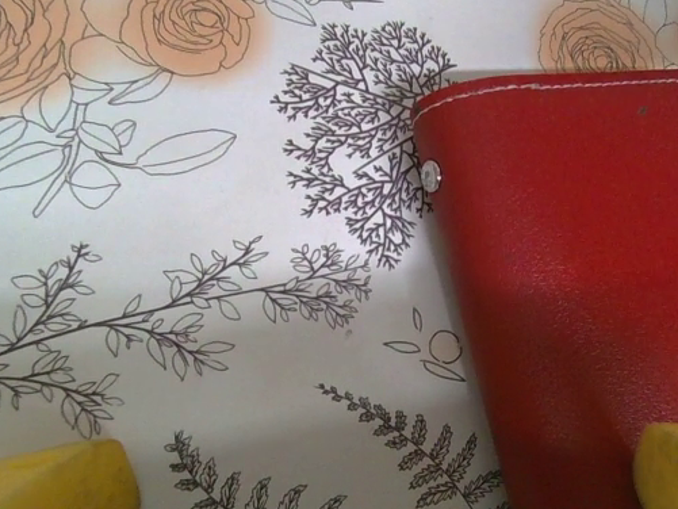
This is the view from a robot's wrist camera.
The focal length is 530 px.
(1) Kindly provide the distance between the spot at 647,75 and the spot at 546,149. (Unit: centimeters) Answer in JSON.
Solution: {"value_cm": 3.8}
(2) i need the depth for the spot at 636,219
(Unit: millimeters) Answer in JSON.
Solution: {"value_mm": 107}
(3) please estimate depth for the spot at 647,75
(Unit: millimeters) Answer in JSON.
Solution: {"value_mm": 120}
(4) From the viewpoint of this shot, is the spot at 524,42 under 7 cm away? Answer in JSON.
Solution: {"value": false}
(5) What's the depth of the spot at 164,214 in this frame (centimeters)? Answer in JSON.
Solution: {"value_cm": 10.7}
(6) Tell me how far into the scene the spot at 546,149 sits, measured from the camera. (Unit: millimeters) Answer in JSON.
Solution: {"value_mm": 107}
